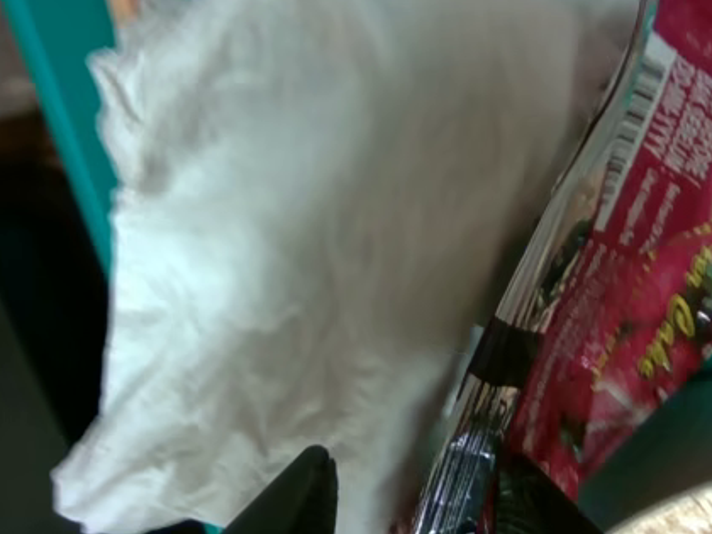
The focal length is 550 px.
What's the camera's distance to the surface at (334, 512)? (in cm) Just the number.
9.8
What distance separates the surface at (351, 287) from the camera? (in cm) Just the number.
11.3
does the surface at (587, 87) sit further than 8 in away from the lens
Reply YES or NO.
NO.
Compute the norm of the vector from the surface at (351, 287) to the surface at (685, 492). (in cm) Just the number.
7.3
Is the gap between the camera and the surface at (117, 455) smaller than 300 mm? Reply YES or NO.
YES.
